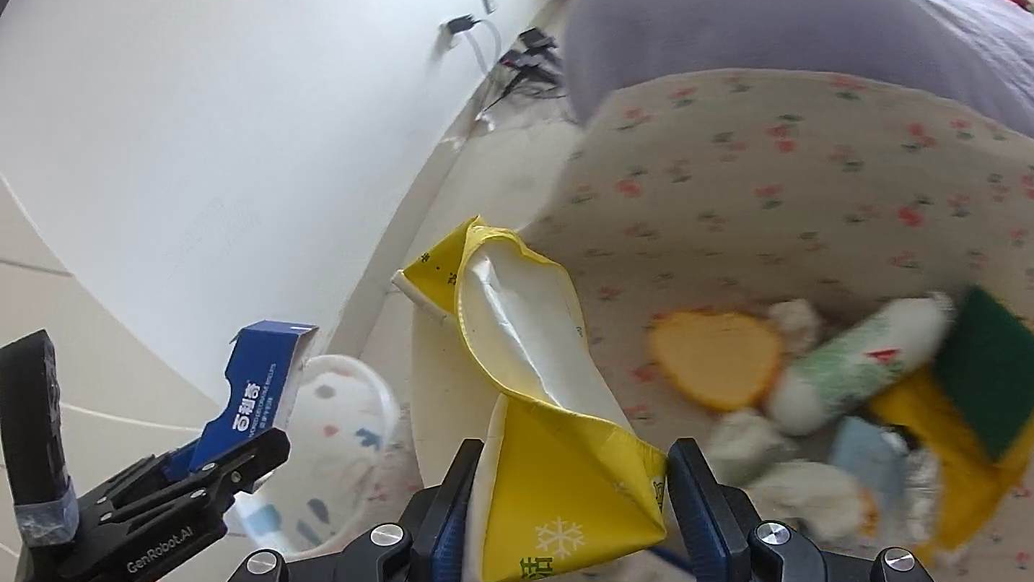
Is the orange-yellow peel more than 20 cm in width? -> nope
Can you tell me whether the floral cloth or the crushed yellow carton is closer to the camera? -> the crushed yellow carton
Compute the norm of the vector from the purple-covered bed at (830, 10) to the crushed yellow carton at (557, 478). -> 24.0 cm
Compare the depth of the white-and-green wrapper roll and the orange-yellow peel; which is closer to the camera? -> the white-and-green wrapper roll
